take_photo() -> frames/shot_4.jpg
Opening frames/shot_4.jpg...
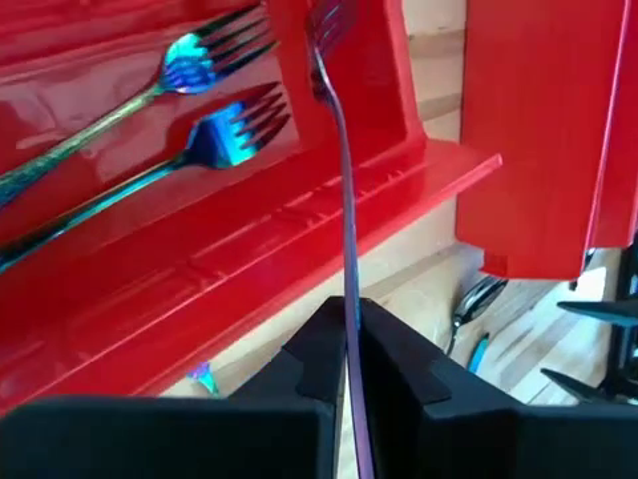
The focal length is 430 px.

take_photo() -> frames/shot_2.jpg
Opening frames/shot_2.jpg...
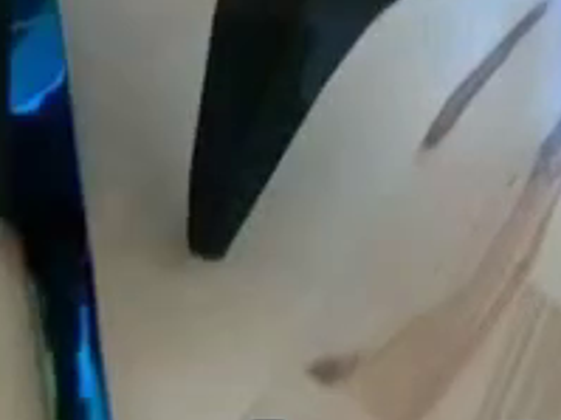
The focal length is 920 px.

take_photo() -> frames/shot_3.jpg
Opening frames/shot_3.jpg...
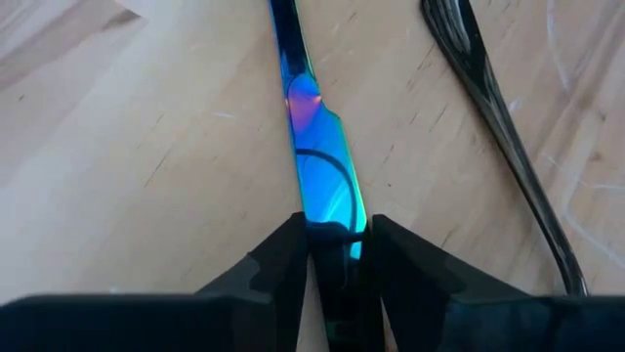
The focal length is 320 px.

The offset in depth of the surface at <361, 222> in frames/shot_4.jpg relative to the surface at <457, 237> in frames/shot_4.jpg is -0.188 m.
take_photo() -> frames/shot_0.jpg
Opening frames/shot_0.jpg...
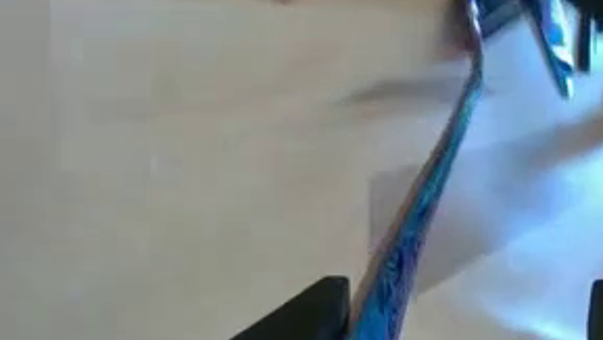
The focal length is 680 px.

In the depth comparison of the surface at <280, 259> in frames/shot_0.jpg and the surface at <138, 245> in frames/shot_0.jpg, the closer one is the surface at <138, 245> in frames/shot_0.jpg.
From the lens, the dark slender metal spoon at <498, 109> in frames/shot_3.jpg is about 0.096 m away.
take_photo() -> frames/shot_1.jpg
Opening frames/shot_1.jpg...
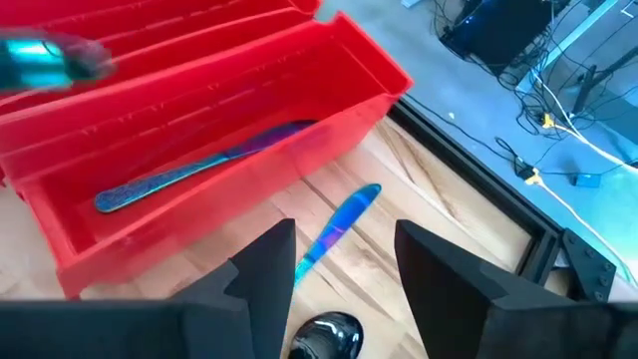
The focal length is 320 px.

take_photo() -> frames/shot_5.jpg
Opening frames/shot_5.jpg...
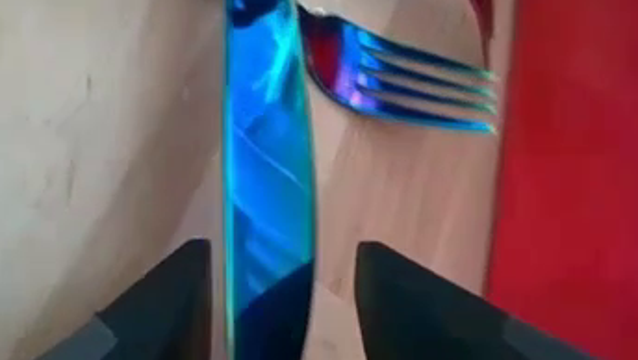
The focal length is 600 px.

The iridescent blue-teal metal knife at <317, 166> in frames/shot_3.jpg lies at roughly 0.097 m from the camera.
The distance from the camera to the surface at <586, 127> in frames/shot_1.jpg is 2.147 m.
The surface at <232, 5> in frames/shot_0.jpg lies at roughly 0.140 m from the camera.
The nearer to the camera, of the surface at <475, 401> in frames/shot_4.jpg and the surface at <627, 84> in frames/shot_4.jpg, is the surface at <475, 401> in frames/shot_4.jpg.
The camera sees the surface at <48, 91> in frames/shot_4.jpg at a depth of 0.162 m.
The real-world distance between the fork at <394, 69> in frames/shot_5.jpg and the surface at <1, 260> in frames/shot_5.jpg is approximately 0.095 m.
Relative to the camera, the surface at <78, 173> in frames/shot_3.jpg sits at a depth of 0.096 m.
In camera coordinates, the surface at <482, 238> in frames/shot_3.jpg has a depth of 0.090 m.
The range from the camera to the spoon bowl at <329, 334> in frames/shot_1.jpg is 0.259 m.
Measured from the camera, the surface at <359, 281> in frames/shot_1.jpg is 0.296 m away.
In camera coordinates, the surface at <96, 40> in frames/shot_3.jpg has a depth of 0.105 m.
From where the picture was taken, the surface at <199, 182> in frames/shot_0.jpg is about 0.140 m away.
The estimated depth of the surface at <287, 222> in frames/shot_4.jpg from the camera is 0.176 m.
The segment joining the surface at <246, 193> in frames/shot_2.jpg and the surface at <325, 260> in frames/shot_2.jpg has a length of 0.038 m.
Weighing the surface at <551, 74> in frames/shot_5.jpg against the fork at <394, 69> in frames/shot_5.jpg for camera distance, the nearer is the fork at <394, 69> in frames/shot_5.jpg.
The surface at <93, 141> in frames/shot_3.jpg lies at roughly 0.099 m from the camera.
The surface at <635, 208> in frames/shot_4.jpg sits 0.344 m from the camera.
